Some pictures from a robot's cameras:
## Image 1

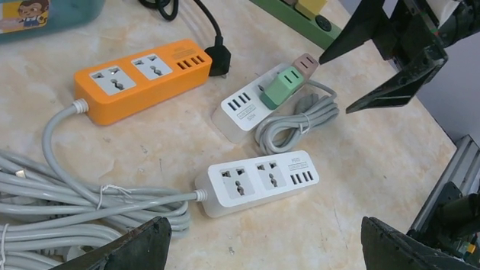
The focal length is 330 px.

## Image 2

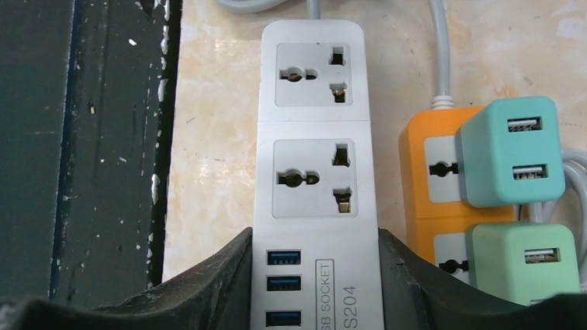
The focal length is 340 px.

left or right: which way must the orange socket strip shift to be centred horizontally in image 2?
left
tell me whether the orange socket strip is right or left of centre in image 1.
left
